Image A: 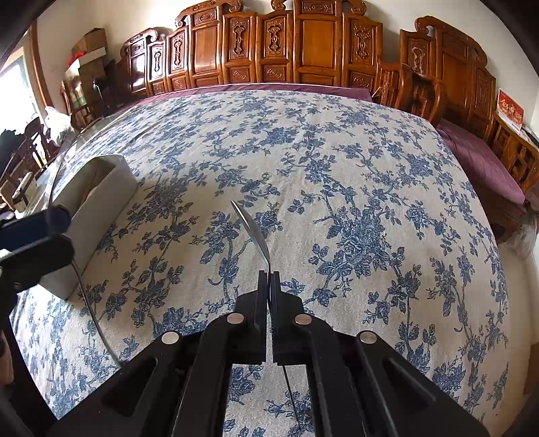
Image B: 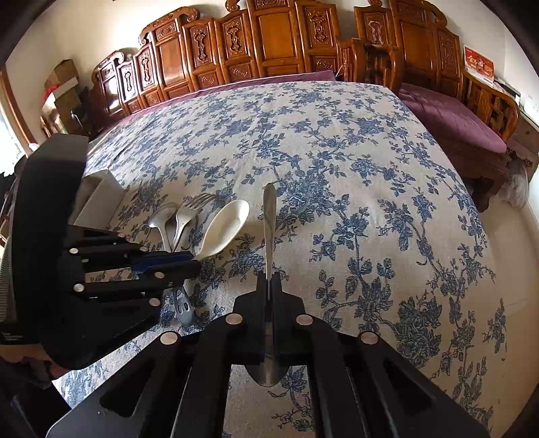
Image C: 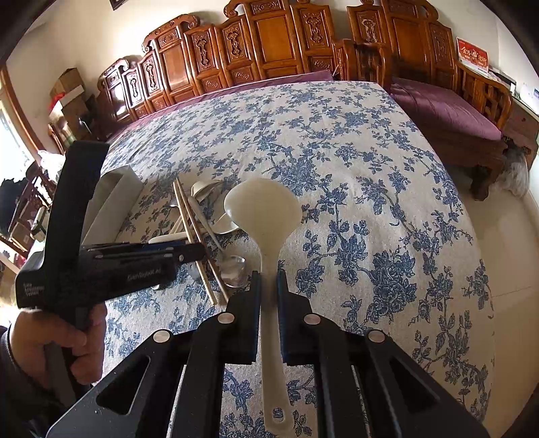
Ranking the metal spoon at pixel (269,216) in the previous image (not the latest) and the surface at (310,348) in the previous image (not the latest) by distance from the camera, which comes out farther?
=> The metal spoon at pixel (269,216) in the previous image (not the latest).
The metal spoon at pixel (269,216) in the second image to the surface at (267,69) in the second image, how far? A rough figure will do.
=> About 118cm.
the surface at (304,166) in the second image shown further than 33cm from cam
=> No.
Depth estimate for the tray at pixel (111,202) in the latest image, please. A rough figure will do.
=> About 27cm.
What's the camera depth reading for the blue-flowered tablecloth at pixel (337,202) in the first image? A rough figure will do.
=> About 21cm.
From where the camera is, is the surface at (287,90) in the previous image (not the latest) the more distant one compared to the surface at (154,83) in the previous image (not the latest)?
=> No.
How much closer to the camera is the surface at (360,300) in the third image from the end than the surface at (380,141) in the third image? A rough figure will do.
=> 13cm.
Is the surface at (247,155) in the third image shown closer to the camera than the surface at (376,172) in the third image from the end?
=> No.
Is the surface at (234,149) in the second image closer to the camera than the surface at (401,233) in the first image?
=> No.
